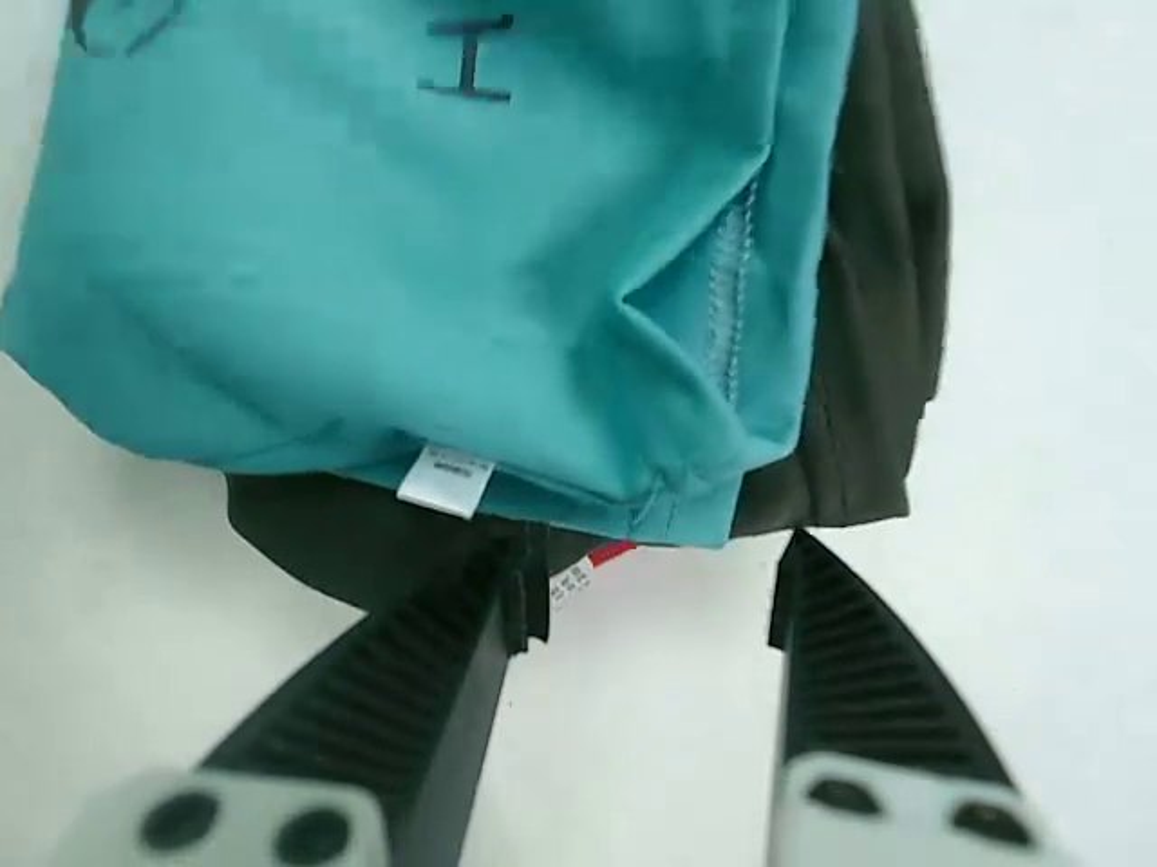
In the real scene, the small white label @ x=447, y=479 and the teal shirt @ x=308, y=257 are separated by 5 centimetres, point to point.
